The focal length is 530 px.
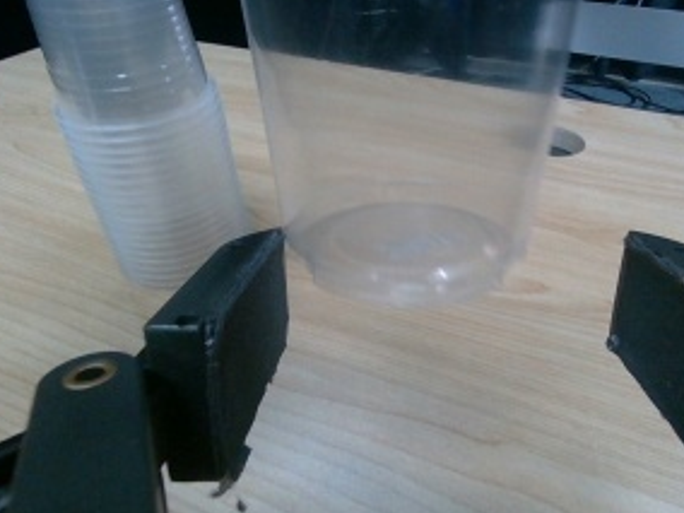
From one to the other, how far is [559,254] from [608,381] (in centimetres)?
8.6

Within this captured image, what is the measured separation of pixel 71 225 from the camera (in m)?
0.332

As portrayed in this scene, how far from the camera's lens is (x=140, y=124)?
223 millimetres

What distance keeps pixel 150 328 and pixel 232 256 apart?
0.024 metres

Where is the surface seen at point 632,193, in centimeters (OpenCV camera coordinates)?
(18.8, -4.1, 31.9)

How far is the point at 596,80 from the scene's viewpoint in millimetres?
1868

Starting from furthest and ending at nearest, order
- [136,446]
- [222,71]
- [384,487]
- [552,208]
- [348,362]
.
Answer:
[222,71] > [552,208] > [348,362] > [384,487] > [136,446]

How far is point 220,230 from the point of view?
0.894 feet

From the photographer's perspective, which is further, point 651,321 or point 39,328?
point 39,328

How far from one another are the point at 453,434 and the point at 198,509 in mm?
96

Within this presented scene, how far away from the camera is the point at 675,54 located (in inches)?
54.47

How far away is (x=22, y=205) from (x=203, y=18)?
4.455 feet

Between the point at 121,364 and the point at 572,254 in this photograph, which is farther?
the point at 572,254

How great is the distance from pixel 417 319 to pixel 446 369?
3.2 cm

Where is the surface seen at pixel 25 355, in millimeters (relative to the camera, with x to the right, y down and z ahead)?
(-142, 44, 253)

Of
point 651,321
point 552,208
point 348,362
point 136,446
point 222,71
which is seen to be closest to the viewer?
point 136,446

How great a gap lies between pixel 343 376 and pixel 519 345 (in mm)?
81

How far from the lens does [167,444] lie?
0.074 m

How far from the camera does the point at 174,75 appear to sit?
0.224 meters

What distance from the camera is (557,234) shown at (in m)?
0.293

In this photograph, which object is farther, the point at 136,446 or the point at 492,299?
the point at 492,299

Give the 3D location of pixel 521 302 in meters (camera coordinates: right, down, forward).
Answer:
(0.090, 0.023, 0.254)

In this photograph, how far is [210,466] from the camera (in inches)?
2.95
